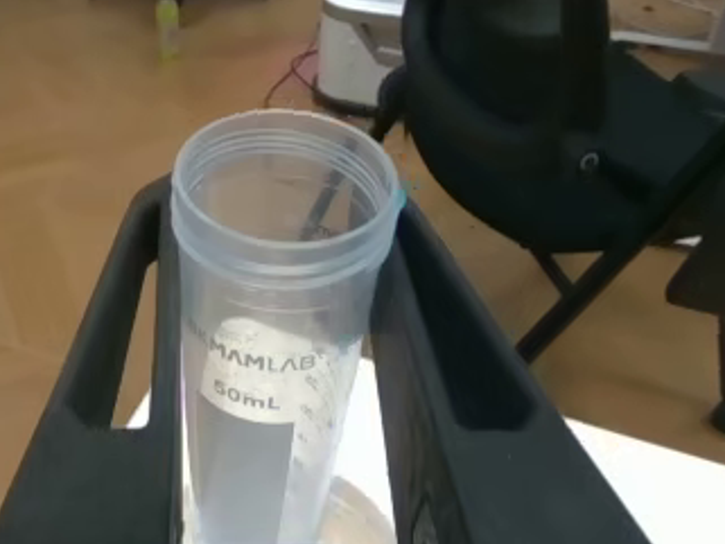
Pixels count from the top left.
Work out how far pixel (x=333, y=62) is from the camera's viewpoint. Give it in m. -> Approximately 1.86 m.
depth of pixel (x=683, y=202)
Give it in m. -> The camera is 0.85 m from pixel (x=683, y=202).
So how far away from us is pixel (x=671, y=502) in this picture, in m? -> Maybe 0.34 m.
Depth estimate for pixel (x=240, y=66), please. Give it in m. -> It's roughly 2.07 m from the lens.
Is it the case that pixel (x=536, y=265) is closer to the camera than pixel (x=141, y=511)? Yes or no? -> no
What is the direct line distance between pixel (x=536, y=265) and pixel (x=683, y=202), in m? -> Close to 0.71 m.
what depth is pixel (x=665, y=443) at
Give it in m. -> Roughly 1.27 m.
